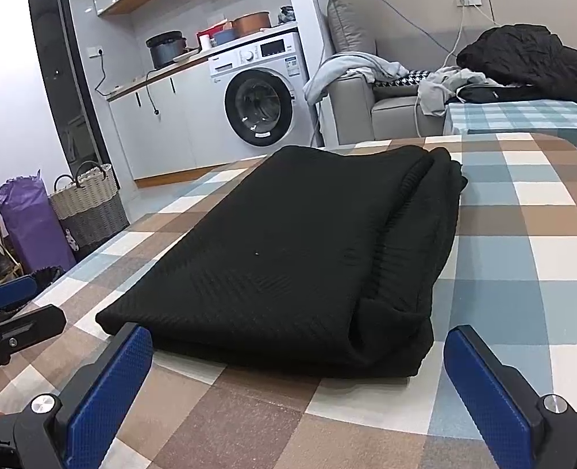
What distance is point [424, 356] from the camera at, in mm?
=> Approximately 166 millimeters
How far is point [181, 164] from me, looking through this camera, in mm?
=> Approximately 3098 millimeters
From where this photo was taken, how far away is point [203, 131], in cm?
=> Approximately 285.5 centimeters
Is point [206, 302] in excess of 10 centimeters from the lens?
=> Yes
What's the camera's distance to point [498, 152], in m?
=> Approximately 0.453 meters
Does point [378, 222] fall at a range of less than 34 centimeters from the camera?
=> Yes
